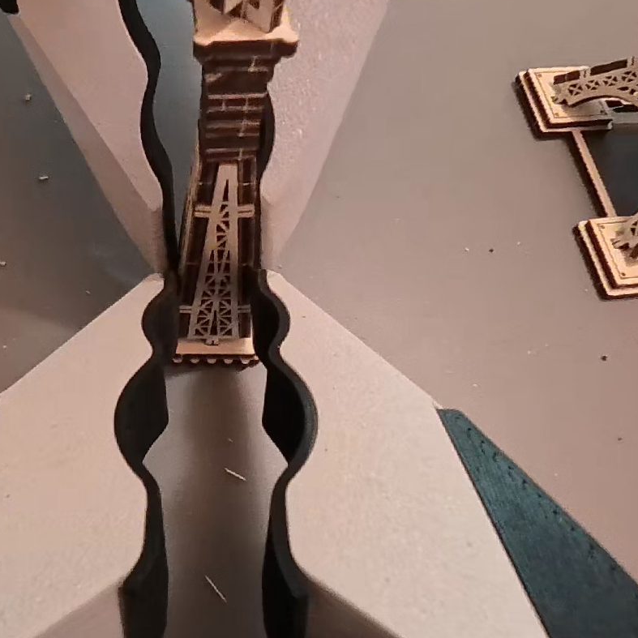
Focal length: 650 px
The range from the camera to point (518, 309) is 198mm.
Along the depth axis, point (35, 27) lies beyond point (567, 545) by 34mm.
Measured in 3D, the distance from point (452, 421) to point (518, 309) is 110mm.
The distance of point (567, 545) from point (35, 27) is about 117mm.
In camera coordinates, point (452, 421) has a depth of 96mm.
